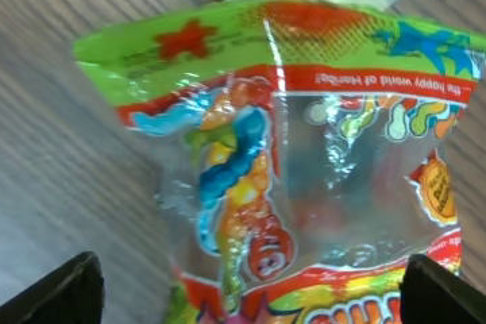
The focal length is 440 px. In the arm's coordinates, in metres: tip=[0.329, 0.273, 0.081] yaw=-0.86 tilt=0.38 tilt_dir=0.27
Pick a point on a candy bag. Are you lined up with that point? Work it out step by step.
Candy bag: pixel (293, 173)
Spot straight below the gripper: (228, 220)
Gap right in the picture ≈ 0.020 m
Gap up in the picture ≈ 0.014 m
Picture right, in the arm's axes = (cos(yaw), sin(yaw)) = (cos(-0.86), sin(-0.86)) = (0.652, -0.758)
Picture up, in the arm's axes = (-sin(yaw), cos(yaw)) = (0.758, 0.652)
Move = gap right · picture right + gap up · picture up = 0.020 · (0.652, -0.758) + 0.014 · (0.758, 0.652) = (0.024, -0.006) m
New position = tip + move = (0.329, 0.273) + (0.024, -0.006) = (0.353, 0.267) m
Length of the move = √(0.024² + (-0.006)²) = 0.025 m
Lined up (within 0.02 m)? 0.025 ≥ 0.02, so no
